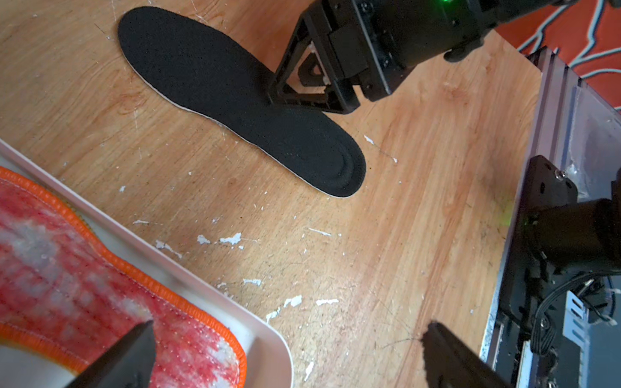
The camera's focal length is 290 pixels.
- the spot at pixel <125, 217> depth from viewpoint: 7 in
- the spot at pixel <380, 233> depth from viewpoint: 11 in
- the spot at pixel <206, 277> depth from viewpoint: 8 in
